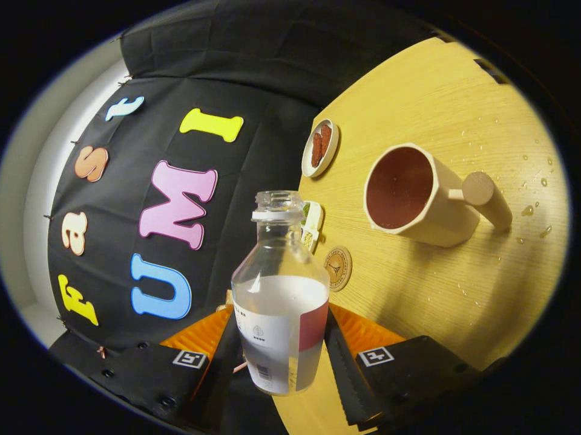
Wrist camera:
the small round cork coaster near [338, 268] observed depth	13.7 in
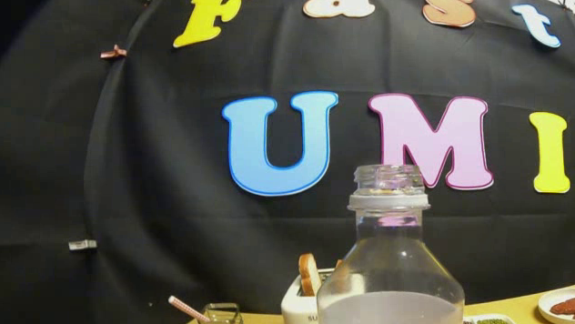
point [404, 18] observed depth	31.8 in
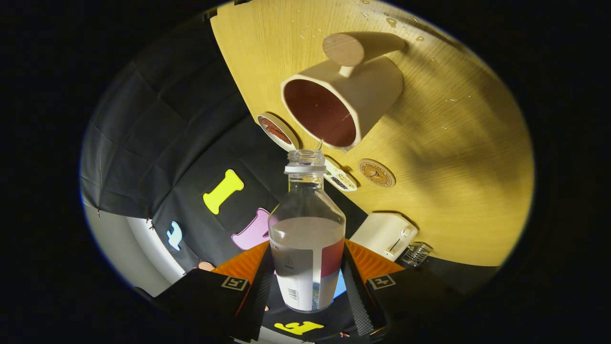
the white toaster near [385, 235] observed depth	14.1 in
